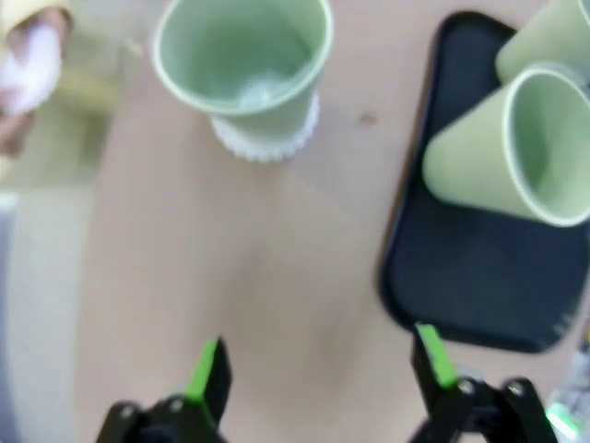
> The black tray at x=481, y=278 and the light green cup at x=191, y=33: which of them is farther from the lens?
The black tray
